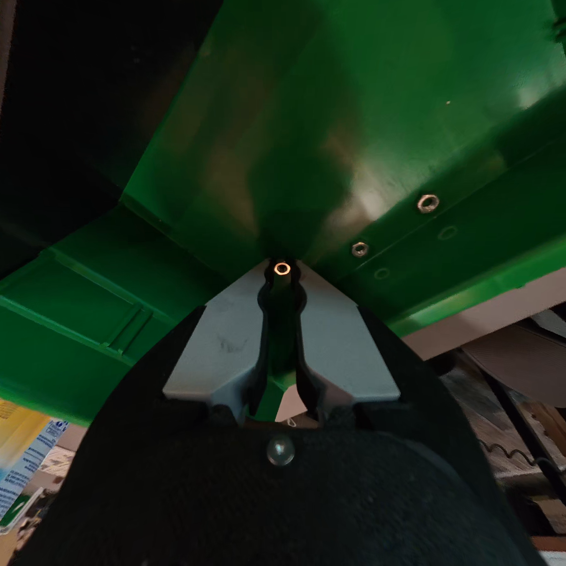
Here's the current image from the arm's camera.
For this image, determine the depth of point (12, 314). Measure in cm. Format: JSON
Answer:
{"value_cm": 8.7}
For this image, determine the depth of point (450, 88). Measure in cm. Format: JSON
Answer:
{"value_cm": 9.7}
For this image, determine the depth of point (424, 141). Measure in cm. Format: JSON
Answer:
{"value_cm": 10.8}
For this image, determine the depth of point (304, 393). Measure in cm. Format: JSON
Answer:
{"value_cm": 7.6}
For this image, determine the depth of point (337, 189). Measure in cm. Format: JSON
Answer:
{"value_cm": 12.5}
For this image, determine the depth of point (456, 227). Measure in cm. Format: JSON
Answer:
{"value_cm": 11.7}
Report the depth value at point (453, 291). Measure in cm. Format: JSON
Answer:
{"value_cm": 10.2}
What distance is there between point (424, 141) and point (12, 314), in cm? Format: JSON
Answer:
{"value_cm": 18.2}
